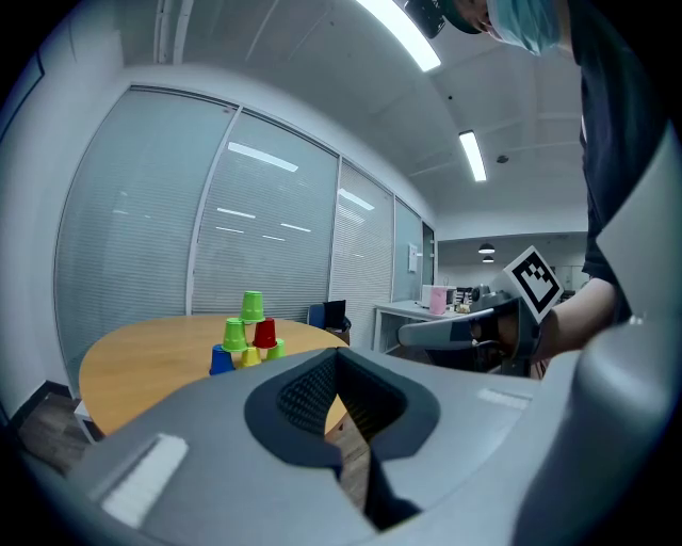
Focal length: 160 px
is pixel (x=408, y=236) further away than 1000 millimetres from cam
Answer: Yes
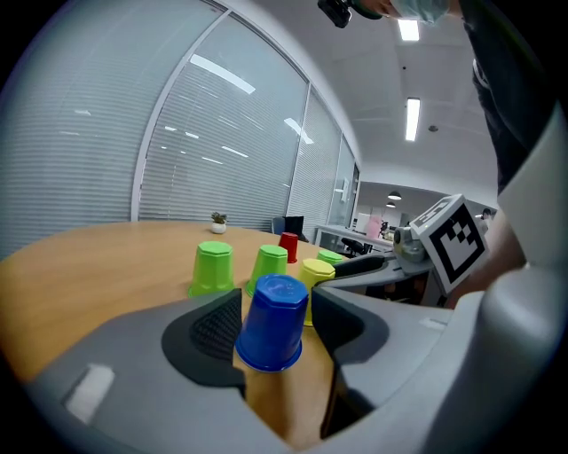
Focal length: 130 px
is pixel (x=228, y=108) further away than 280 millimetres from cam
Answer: Yes
